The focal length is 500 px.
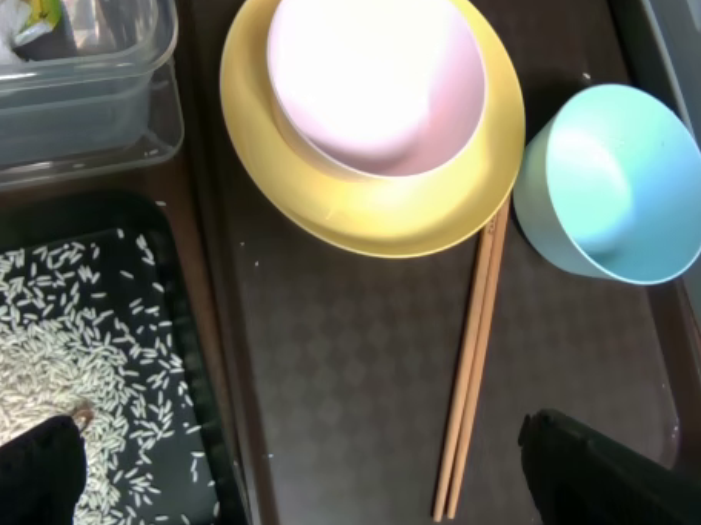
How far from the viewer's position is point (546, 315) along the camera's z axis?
0.327 m

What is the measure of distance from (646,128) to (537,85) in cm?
7.2

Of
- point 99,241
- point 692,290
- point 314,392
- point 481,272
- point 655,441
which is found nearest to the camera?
point 99,241

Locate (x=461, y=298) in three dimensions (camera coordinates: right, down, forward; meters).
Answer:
(0.066, 0.022, 0.309)

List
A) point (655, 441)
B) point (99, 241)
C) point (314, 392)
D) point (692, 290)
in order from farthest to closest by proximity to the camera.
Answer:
point (692, 290) → point (655, 441) → point (314, 392) → point (99, 241)

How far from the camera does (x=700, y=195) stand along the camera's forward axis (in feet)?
1.055

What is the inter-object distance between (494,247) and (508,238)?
0.65 inches

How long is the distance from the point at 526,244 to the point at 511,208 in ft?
0.083

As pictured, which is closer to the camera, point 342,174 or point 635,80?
point 342,174

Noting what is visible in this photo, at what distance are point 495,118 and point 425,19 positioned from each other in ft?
0.249

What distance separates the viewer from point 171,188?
257mm

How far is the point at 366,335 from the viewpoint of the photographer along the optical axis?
0.284 m

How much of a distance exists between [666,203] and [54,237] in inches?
14.15

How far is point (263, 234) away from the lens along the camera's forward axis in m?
0.272

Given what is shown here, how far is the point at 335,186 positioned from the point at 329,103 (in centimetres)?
5.1

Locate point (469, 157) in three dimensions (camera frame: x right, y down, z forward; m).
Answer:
(0.072, -0.065, 0.316)

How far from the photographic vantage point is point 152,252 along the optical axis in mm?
250

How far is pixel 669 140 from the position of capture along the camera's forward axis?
0.328 m

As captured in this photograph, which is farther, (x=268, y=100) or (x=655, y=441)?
(x=655, y=441)

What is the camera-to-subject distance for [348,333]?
280 mm

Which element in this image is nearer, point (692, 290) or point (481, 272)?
point (481, 272)

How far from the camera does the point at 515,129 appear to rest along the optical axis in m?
0.315

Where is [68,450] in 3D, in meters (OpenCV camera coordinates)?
(-0.052, 0.035, 0.087)
